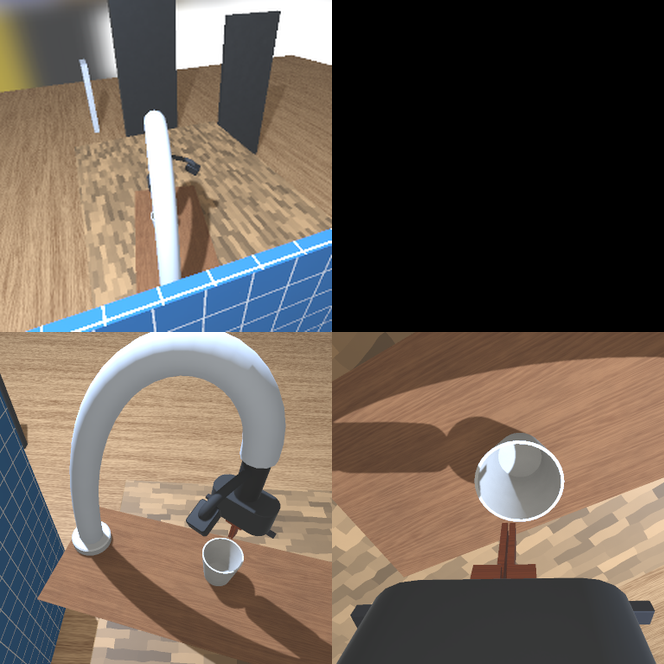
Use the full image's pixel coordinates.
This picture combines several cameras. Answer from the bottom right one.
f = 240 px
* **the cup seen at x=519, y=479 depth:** 30.4 cm.
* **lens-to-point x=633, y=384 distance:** 24.7 cm.
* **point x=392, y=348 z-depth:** 25.7 cm.
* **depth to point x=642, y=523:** 33.0 cm.
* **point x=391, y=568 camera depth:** 40.8 cm.
